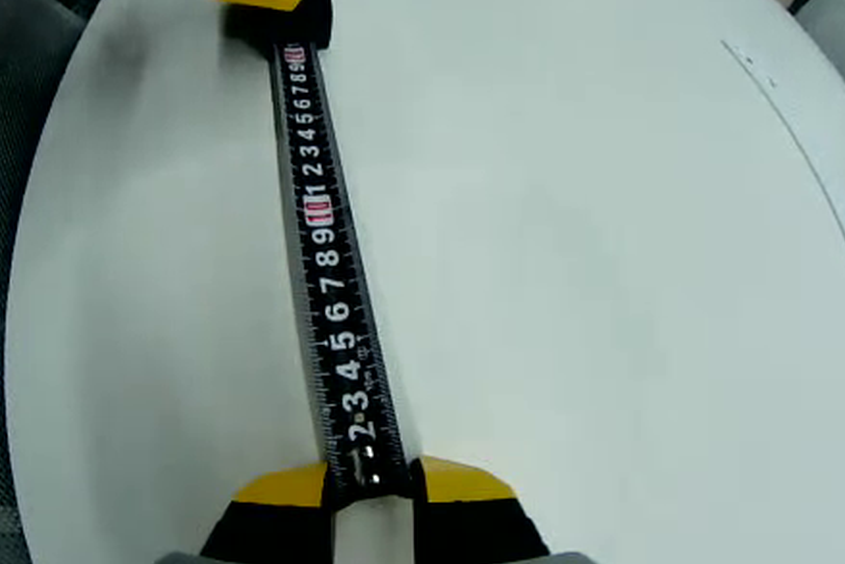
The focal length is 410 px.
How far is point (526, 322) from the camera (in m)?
0.15
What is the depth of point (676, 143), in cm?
18.4
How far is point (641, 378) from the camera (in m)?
0.14
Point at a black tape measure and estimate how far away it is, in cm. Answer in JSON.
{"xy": [351, 391], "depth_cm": 11.9}
